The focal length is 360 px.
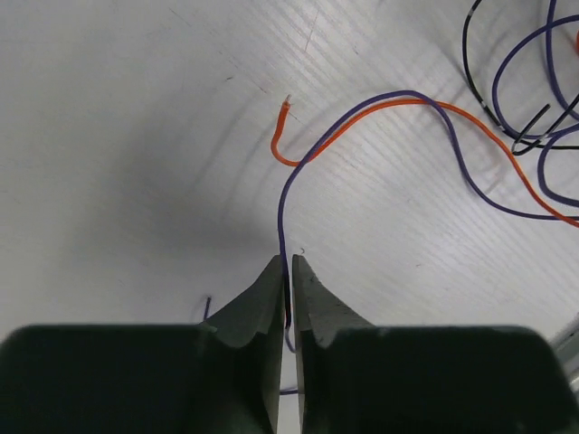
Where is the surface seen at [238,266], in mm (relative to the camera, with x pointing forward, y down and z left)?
(162, 20, 24)

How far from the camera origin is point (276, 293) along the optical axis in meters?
0.10

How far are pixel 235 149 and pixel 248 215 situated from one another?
2.9 centimetres

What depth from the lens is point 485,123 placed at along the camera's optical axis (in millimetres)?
150

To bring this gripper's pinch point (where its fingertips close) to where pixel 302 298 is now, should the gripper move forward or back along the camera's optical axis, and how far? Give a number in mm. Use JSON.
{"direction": "back", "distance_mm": 53}

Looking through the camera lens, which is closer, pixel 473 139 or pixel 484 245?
pixel 473 139

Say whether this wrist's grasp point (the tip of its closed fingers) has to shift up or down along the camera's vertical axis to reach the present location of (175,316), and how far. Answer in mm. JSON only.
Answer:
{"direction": "down", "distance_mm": 27}

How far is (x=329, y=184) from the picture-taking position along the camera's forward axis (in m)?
0.15

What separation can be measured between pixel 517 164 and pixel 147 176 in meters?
0.16

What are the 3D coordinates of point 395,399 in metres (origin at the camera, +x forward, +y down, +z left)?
(0.029, 0.015, -0.009)

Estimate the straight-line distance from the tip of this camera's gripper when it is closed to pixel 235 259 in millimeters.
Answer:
26

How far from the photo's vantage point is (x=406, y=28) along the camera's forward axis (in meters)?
0.13

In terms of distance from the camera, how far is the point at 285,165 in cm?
14.7

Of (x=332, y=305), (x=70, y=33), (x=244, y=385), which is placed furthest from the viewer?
(x=70, y=33)

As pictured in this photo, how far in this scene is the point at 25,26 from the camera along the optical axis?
118mm

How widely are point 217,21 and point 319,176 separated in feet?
0.23

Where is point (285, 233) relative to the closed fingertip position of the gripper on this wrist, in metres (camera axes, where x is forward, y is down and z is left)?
(0.009, -0.012, 0.001)

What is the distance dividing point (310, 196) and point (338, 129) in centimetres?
3.0

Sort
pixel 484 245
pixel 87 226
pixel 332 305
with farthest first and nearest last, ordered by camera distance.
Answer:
pixel 484 245
pixel 87 226
pixel 332 305

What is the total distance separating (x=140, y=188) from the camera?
0.469 feet

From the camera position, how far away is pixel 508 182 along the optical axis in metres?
0.16

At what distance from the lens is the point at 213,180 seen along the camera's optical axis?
14.5cm

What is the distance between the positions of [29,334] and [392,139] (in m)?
0.14

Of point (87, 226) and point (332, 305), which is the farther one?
point (87, 226)

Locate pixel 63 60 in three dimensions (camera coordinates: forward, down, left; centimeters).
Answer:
(12.3, -5.7, 8.0)

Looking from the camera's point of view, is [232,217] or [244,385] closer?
[244,385]
